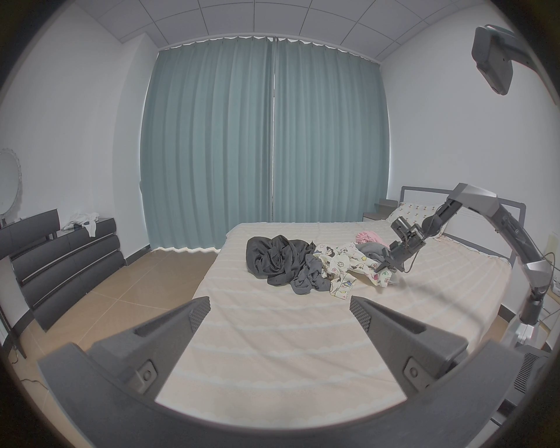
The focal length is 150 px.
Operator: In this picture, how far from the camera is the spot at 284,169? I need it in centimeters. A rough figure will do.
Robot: Roughly 167 cm from the viewpoint.
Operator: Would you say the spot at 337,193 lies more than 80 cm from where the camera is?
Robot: Yes
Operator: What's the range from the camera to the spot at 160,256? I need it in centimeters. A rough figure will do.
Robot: The depth is 155 cm.
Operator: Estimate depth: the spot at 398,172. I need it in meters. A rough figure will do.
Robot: The camera is 1.65 m from the spot at 398,172.
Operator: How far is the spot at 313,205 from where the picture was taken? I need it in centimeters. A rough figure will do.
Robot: I'd say 182 cm.
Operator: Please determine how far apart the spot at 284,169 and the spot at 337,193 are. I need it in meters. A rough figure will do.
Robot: 0.74 m
